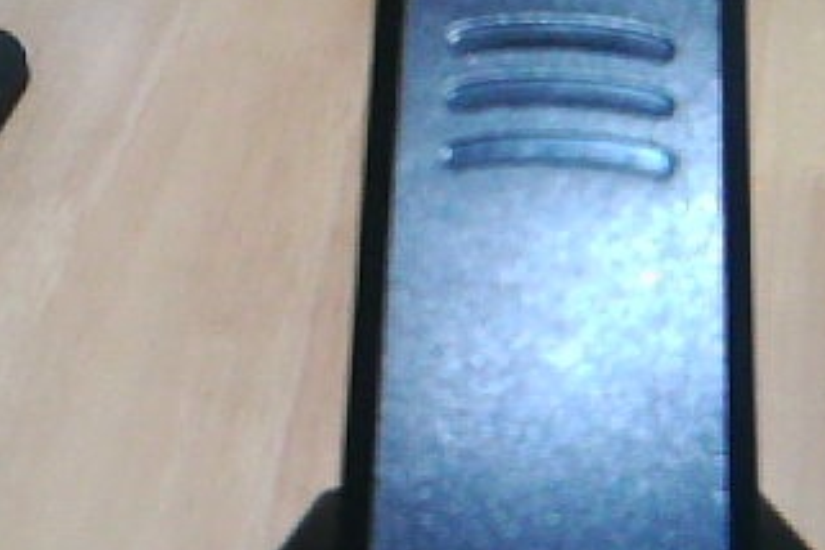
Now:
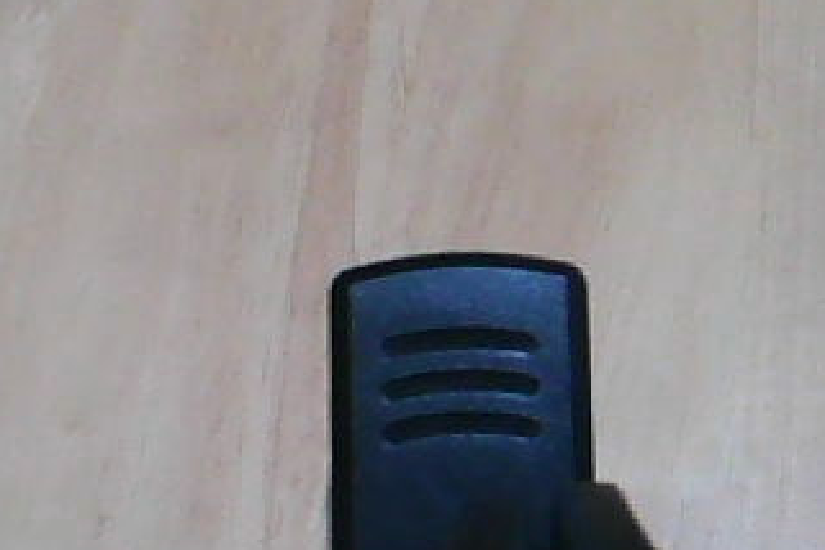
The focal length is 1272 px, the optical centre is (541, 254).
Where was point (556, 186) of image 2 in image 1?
hidden
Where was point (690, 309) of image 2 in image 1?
hidden
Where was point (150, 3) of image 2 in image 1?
[169, 199]
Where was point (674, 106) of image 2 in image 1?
hidden
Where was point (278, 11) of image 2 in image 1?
[289, 211]
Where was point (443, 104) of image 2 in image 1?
hidden
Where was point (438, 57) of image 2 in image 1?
hidden
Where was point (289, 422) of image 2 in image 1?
out of view
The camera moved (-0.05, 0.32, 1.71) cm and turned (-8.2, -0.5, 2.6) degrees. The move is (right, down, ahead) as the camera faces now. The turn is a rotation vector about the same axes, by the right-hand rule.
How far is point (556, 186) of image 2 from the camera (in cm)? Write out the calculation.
In image 1: hidden, so can't triangulate
Depth by eye ≈ 26.8 cm
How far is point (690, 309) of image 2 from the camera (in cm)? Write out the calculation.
In image 1: hidden, so can't triangulate
Depth by eye ≈ 25.3 cm
